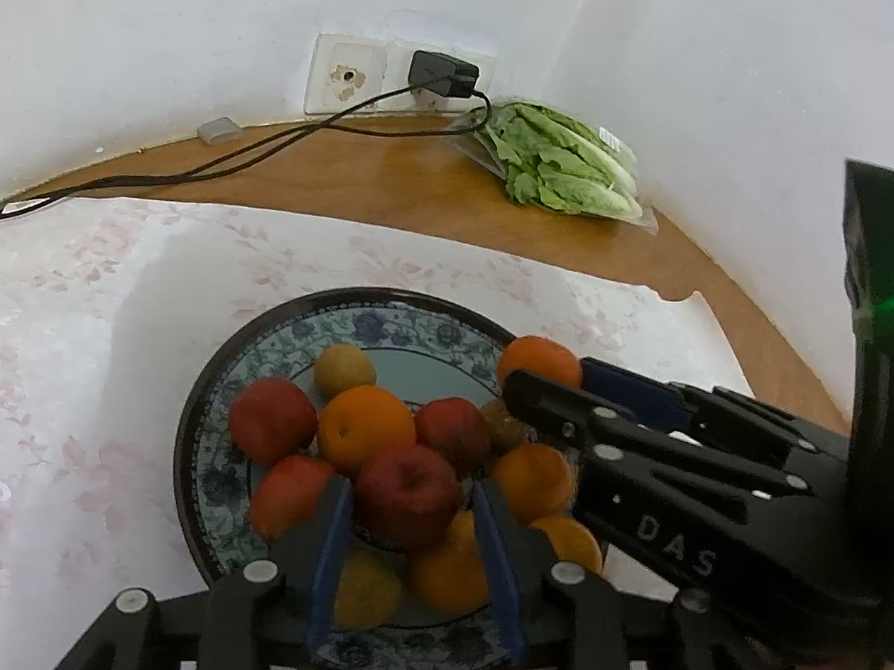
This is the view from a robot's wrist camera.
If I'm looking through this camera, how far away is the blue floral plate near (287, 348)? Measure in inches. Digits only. 7.3
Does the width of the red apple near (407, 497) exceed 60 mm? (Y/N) N.
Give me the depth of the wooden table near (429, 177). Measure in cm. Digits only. 35.9
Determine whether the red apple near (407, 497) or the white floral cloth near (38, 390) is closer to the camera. red apple
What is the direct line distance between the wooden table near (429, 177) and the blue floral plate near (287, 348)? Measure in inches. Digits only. 9.8
